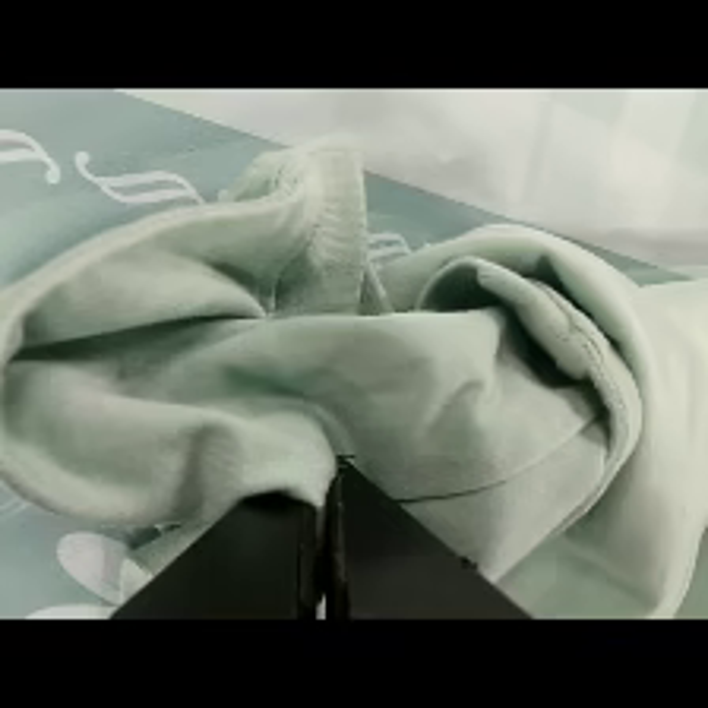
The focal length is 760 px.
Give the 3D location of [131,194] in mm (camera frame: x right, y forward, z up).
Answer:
(-45, 173, 39)

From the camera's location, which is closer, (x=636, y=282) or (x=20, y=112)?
(x=20, y=112)

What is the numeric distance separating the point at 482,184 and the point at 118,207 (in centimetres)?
11.4

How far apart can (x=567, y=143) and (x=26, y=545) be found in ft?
0.662

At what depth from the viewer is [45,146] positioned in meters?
0.161

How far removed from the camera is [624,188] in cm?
27.2

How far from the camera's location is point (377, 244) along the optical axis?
0.705 feet

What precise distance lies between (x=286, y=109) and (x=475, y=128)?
0.216ft

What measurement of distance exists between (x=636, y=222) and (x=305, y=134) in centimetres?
14.7

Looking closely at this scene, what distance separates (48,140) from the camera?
16.1 centimetres

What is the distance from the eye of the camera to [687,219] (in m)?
0.297

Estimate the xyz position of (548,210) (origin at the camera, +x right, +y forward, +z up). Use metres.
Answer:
(0.072, 0.251, 0.052)

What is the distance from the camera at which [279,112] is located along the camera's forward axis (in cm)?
18.9

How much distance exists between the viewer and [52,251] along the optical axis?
0.165 metres

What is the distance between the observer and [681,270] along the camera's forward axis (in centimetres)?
30.2

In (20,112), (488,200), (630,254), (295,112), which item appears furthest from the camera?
(630,254)

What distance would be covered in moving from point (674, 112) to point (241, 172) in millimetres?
181

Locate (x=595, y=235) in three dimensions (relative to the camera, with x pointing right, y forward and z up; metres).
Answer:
(0.094, 0.268, 0.046)

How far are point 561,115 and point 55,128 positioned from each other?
6.33 inches

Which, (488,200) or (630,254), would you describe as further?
(630,254)

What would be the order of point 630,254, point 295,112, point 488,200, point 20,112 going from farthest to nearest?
point 630,254, point 488,200, point 295,112, point 20,112

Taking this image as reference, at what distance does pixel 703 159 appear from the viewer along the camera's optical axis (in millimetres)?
295

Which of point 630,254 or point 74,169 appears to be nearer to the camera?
point 74,169
